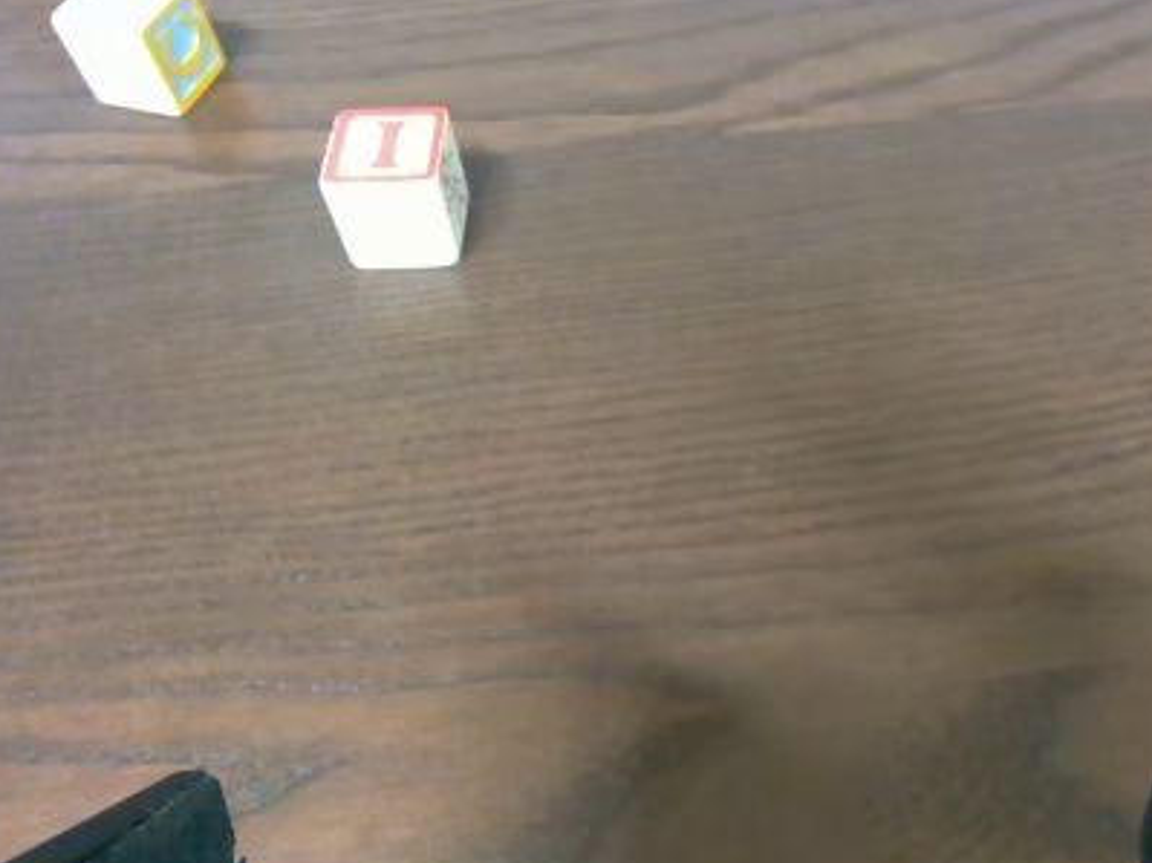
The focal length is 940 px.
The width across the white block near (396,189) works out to 0.037 m.
